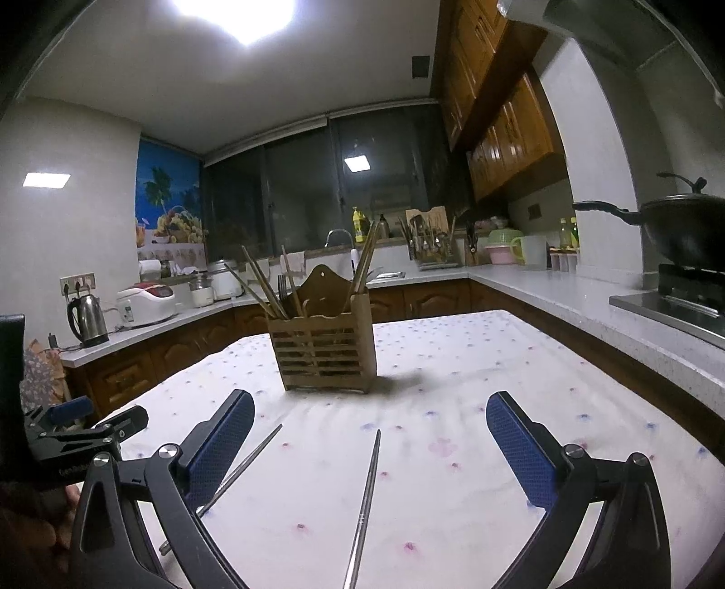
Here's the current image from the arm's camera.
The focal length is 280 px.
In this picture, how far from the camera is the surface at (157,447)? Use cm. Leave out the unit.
24.8
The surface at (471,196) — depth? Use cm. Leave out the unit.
193.9
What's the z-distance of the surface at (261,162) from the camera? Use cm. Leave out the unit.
212.6
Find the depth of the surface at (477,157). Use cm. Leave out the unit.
157.4
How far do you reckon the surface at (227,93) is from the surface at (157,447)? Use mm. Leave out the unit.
2163
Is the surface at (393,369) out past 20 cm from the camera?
yes
